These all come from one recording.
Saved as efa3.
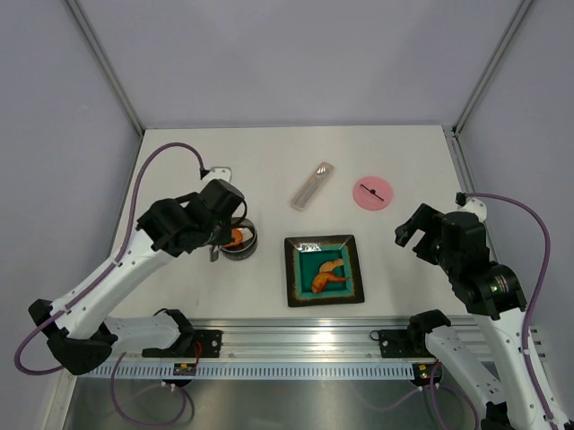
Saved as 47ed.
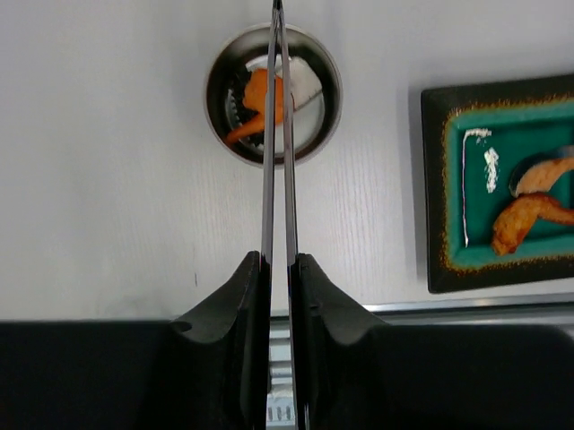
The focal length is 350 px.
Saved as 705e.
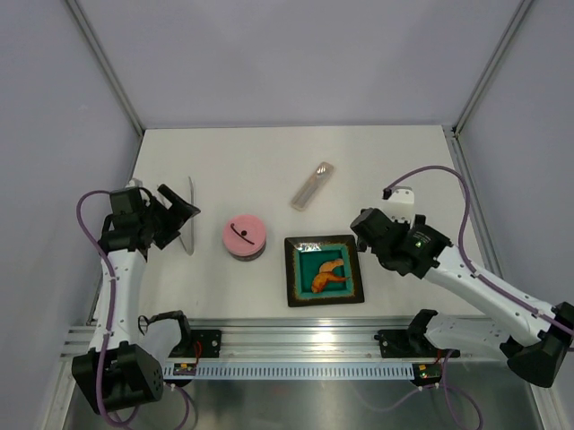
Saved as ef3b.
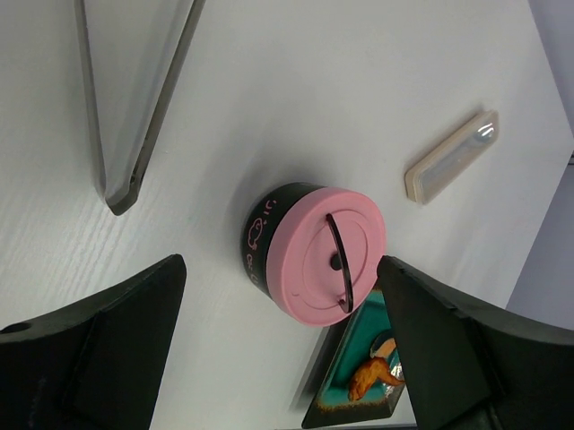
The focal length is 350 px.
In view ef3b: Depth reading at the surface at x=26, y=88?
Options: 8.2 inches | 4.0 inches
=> 8.2 inches
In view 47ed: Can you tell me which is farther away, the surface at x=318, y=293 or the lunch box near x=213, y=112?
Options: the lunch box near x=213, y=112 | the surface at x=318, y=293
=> the lunch box near x=213, y=112
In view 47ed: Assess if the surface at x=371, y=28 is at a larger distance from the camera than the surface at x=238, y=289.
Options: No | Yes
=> Yes
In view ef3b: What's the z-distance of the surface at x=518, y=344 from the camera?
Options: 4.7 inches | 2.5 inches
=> 2.5 inches
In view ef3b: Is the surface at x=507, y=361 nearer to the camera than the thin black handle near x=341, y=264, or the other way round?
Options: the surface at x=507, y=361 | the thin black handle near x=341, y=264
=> the surface at x=507, y=361
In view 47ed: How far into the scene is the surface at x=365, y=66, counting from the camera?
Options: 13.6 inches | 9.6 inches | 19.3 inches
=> 13.6 inches
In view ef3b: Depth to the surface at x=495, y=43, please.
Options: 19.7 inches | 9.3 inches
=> 19.7 inches
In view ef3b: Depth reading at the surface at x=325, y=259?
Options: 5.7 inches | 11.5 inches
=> 11.5 inches
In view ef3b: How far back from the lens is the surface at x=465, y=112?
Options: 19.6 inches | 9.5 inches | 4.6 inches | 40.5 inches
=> 19.6 inches
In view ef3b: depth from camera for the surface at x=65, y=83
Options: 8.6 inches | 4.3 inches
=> 8.6 inches
